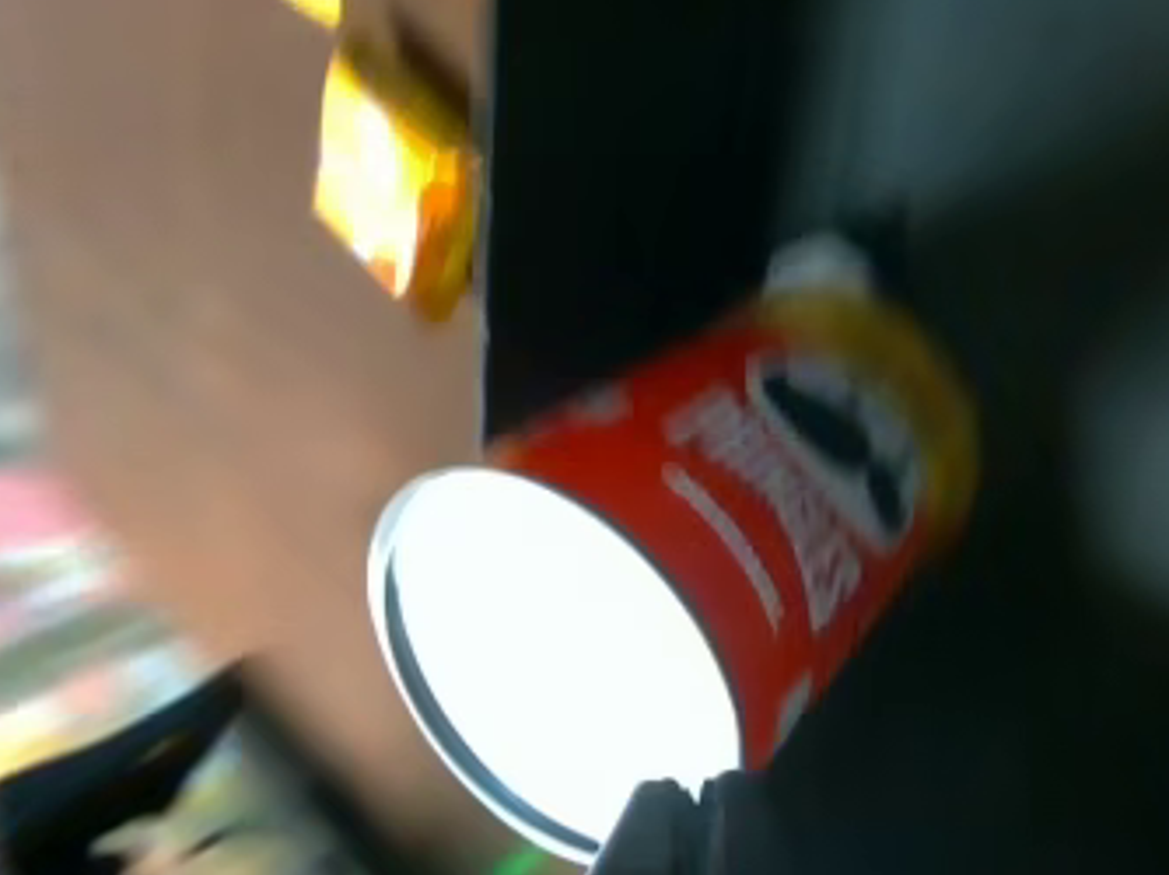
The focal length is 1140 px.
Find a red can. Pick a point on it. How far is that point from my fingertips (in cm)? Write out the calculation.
Where the fingertips would meet: pixel (676, 859), depth: about 9.5 cm
Red can: pixel (638, 575), depth: about 15.8 cm
Ahead = object depth - fingertip depth = 15.8 - 9.5 = 6.3 cm
Right of the fingertips: about -0.5 cm
Down from the fingertips: about -1.6 cm
Straight-line distance = sqrt(ahead^2 + right^2 + down^2) = sqrt(6.3^2 + (-0.5)^2 + (-1.6)^2) = 6.5 cm
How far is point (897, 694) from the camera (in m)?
0.229
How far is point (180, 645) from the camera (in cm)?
70.5
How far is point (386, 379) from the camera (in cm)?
41.1
